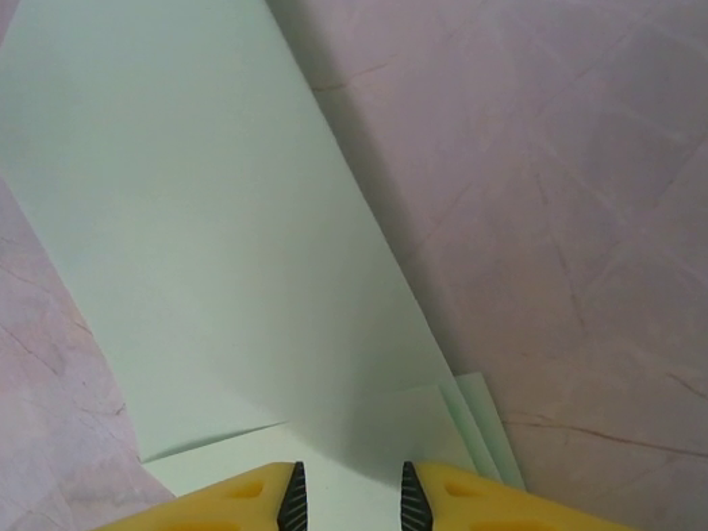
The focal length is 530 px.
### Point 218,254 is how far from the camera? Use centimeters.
10.6

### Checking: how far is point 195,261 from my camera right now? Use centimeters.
11.0

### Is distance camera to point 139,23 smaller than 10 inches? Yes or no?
yes

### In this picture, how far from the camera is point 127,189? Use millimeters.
117

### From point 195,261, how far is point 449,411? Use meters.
0.059

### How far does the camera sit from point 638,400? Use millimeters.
73

